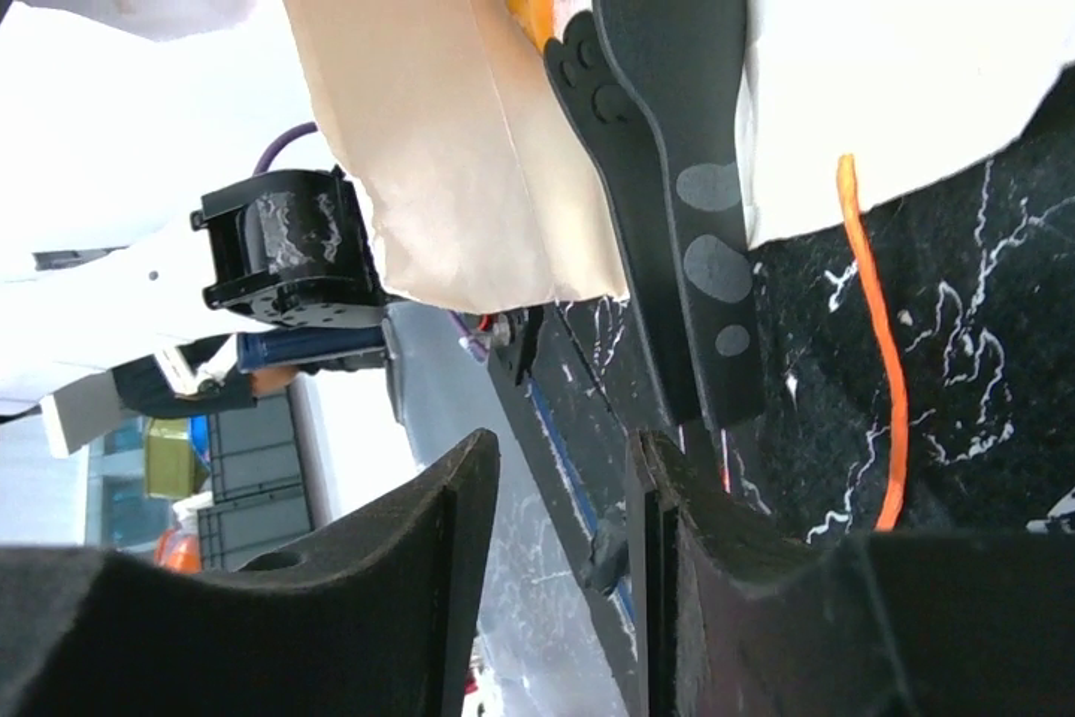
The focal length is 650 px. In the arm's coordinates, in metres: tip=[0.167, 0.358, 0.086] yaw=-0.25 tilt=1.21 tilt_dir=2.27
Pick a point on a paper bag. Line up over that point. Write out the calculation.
Paper bag: at (905, 82)
Where the gripper would land: (797, 394)
Offset right in the image ≈ 0.028 m
Offset up in the image ≈ 0.076 m
Image right, in the arm's axes = (cos(yaw), sin(yaw)) = (cos(-0.25), sin(-0.25)) = (0.969, -0.247)
Image up, in the arm's axes = (-sin(yaw), cos(yaw)) = (0.247, 0.969)
Move = offset right × image right + offset up × image up = 0.028 × (0.969, -0.247) + 0.076 × (0.247, 0.969) = (0.046, 0.067) m
Goal = tip + move = (0.167, 0.358) + (0.046, 0.067) = (0.213, 0.425) m
Distance to move = √(0.046² + 0.067²) = 0.081 m
Already lined up (within 0.02 m)? 0.081 ≥ 0.02, so no
